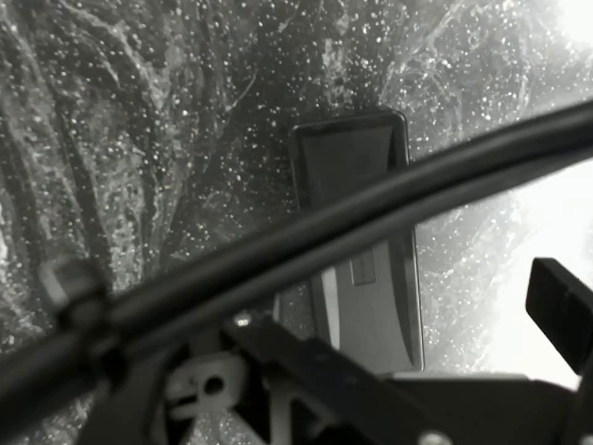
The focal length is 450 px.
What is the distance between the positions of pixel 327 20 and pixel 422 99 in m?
0.055

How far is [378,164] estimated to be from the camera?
0.691 ft

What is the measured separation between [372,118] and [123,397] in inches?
6.17

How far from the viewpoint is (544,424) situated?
0.081 metres

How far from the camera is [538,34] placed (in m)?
0.197

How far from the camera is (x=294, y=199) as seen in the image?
21.4cm

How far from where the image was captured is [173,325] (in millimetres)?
77

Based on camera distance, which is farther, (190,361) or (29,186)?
(29,186)

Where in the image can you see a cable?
(358, 212)

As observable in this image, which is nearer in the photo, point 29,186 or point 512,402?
point 512,402

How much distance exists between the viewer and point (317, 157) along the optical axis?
0.682 feet

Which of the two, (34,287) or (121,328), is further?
(34,287)

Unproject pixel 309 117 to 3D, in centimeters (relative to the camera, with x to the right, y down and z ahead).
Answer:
(0.6, -4.7, 20.4)

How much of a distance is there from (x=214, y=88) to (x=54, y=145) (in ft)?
0.241

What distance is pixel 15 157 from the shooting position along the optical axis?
0.203m

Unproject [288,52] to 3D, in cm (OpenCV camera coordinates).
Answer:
(-0.3, -7.3, 19.6)

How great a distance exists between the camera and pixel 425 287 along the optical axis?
23.0 centimetres

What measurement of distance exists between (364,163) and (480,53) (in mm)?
70
